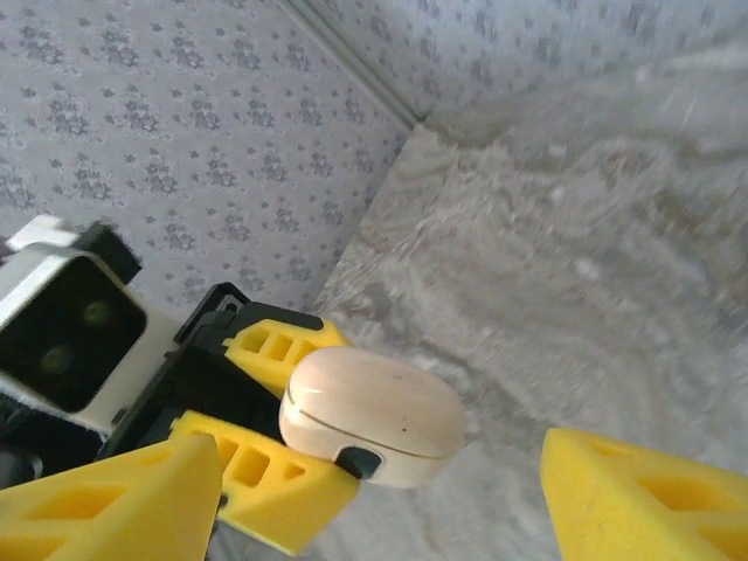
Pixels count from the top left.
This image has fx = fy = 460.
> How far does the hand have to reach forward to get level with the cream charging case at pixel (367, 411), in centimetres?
2.9 centimetres ahead.
